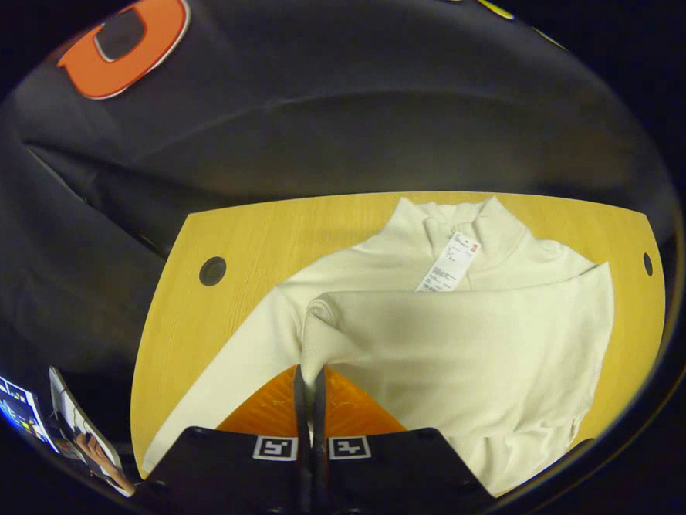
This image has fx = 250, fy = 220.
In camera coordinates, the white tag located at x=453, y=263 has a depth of 28cm.
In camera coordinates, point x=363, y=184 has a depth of 37cm.
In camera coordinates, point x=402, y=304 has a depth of 22cm.
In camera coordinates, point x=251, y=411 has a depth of 8cm.
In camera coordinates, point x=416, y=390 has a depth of 19cm.
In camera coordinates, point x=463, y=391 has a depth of 18cm.
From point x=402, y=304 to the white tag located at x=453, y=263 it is 11cm.
